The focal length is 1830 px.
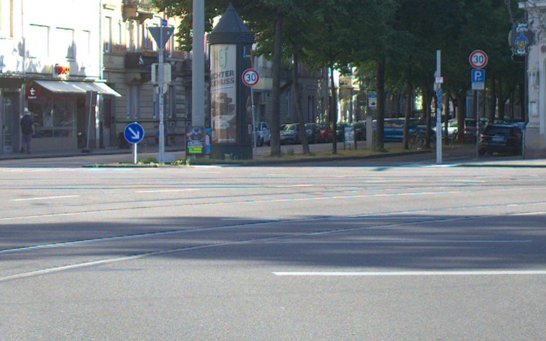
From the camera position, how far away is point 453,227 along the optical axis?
21.2m

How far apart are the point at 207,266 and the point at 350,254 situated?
1976mm

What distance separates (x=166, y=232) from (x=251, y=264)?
3982 mm

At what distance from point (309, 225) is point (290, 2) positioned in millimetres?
45367

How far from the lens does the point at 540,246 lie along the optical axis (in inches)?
737

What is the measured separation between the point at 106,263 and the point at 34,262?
65cm

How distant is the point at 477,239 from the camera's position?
19.5 metres

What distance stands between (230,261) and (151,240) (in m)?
2.47

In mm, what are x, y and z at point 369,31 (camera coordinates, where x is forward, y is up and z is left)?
(78471, 5899, -4131)

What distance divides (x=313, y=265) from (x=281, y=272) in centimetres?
88

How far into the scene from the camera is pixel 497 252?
59.3ft

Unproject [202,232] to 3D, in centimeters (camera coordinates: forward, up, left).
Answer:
(2018, -67, 78)

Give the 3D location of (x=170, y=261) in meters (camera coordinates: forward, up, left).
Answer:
(16.65, -0.82, 0.93)

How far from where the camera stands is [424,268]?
16.4 m

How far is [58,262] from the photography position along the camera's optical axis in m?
16.3

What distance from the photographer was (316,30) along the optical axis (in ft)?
239

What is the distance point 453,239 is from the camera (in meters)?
19.5

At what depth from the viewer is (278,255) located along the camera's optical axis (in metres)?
17.3
